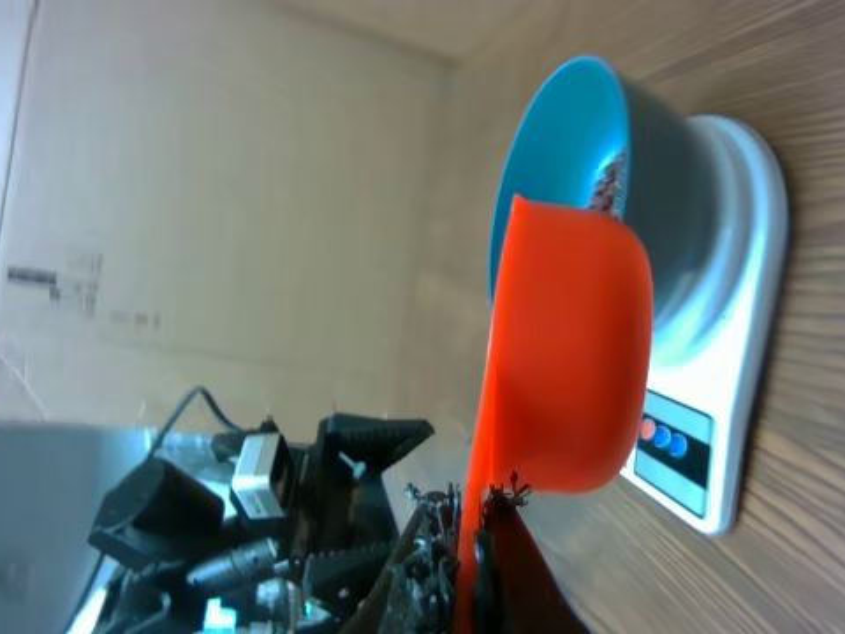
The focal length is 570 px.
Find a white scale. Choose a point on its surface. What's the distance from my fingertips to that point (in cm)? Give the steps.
Where the fingertips would meet: pixel (480, 524), depth ~ 9.5 cm
White scale: pixel (683, 465), depth ~ 30.5 cm
Forward = object depth - fingertip depth = 30.5 - 9.5 = 21.0 cm
Right of the fingertips ~ 10.9 cm
Down from the fingertips ~ 4.6 cm
Straight-line distance = sqrt(forward**2 + right**2 + down**2) = sqrt(21.0**2 + 10.9**2 + 4.6**2) = 24.1 cm
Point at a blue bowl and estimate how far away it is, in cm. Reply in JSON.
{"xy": [597, 117], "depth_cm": 34.9}
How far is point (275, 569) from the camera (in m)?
0.39
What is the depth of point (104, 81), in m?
0.85
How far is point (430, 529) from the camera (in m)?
0.08
